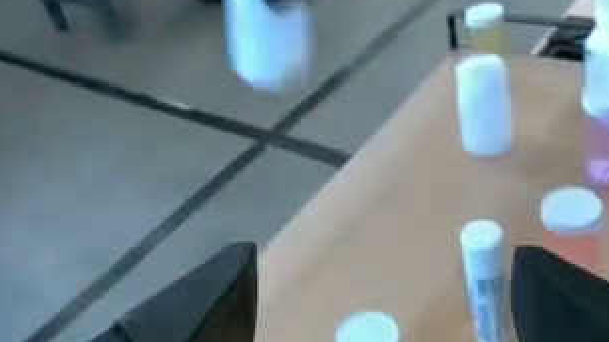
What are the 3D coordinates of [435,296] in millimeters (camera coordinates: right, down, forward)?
(70, 67, 347)

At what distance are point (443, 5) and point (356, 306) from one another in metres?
2.659

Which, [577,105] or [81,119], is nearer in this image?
[577,105]

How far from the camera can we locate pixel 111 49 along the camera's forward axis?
3318mm

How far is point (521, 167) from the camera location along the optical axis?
40.8 cm

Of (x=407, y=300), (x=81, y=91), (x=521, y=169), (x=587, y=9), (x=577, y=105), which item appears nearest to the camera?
(x=407, y=300)

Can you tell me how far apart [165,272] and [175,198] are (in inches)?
13.53

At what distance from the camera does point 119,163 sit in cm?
245.0

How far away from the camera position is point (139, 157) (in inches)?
96.02

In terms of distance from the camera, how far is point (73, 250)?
6.928 feet

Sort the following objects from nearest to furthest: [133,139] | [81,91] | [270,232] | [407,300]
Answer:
1. [407,300]
2. [270,232]
3. [133,139]
4. [81,91]

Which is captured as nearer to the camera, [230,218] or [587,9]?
[587,9]

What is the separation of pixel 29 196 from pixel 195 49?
3.449 feet

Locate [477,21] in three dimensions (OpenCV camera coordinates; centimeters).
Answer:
(12.4, -10.8, 46.1)

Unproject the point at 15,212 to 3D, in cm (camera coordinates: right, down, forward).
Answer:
(-102.7, 14.6, 236.4)

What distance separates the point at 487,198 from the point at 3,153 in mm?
2698

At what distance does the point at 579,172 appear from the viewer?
0.389 m

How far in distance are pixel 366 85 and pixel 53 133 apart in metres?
1.332

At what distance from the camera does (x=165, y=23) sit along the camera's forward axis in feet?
11.173

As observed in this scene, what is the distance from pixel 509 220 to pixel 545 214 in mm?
85

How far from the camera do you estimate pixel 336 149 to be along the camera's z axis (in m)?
2.177

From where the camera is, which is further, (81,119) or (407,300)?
(81,119)

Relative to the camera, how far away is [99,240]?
211.6 cm
